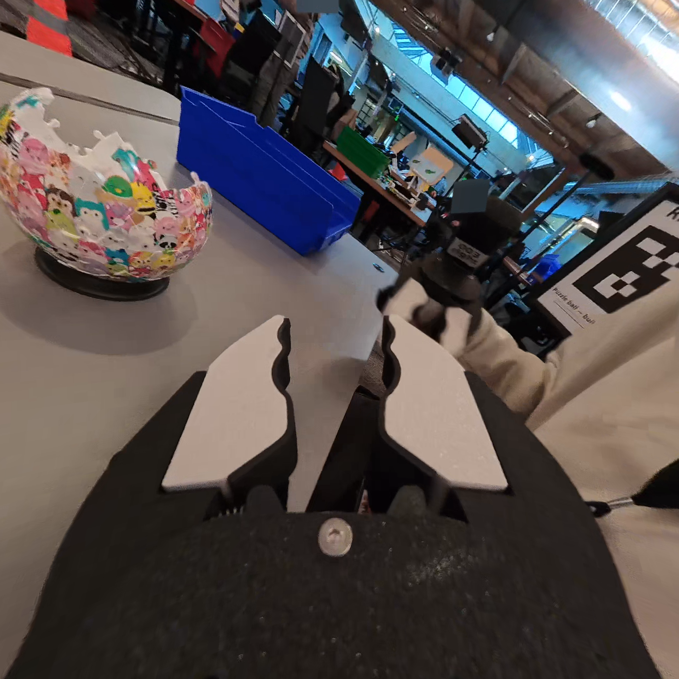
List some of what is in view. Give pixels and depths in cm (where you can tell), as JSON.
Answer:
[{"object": "black ring stand", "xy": [99, 286]}, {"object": "blue bin", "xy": [264, 176], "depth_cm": 44.1}, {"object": "puzzle ball", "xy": [106, 205], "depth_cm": 17.0}, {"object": "grey table", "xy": [238, 294], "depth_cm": 33.0}, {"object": "cream sleeve", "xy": [533, 375], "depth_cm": 38.0}, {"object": "black-and-white marker", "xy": [632, 272], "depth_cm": 53.7}]

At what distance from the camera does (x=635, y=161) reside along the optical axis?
14.839ft

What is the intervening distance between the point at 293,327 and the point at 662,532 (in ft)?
1.107

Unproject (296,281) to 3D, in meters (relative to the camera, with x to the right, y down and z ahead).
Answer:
(-0.064, -0.086, 0.425)

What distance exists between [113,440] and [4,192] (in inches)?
6.20

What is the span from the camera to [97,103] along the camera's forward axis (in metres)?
0.460

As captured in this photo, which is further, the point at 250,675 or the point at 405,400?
the point at 405,400

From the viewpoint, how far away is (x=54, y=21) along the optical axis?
1.226 meters

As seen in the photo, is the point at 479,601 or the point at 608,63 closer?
the point at 479,601

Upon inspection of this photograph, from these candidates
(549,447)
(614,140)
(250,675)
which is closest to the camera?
(250,675)

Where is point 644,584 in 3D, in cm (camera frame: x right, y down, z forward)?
(18.4, 14.8, 17.2)

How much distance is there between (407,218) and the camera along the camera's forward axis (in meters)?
1.790

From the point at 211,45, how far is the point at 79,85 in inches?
105.20

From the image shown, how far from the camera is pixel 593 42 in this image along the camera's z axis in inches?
105.72

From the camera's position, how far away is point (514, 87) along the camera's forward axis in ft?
15.948

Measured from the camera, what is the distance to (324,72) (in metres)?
1.981

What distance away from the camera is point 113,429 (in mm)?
173

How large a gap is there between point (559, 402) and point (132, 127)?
0.755 metres
